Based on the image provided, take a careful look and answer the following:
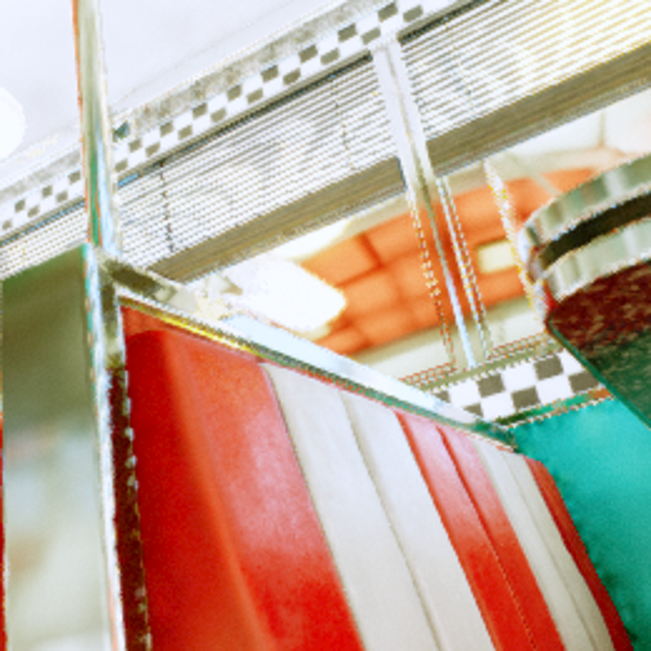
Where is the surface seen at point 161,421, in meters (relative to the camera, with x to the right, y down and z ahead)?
(-0.17, 0.10, 0.81)

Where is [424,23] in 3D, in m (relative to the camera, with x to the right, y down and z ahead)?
(0.33, -1.03, 2.69)

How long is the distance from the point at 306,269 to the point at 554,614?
4.97ft

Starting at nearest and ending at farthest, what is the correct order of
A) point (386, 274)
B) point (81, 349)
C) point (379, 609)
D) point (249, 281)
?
point (81, 349)
point (379, 609)
point (386, 274)
point (249, 281)

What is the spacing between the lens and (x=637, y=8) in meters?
2.42

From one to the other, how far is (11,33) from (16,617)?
300 centimetres

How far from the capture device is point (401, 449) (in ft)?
4.13

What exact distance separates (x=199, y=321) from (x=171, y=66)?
95.3 inches

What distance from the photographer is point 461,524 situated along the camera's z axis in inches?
52.0

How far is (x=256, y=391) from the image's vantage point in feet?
3.08

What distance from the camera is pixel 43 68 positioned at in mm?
3317

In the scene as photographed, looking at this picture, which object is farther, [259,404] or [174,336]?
[259,404]

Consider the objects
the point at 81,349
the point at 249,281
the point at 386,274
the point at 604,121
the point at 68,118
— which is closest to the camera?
the point at 81,349

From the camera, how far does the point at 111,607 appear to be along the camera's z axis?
0.72 m

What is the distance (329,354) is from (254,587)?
612 millimetres

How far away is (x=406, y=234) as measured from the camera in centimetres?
261

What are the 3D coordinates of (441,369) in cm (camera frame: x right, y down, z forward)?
(35, 13, 244)

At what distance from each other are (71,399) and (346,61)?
227 centimetres

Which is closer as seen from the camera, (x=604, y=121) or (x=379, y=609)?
(x=379, y=609)

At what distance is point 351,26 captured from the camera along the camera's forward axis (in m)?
2.87

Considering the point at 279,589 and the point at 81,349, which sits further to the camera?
the point at 81,349

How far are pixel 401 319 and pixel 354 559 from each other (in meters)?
1.65

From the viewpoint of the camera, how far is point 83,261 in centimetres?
85
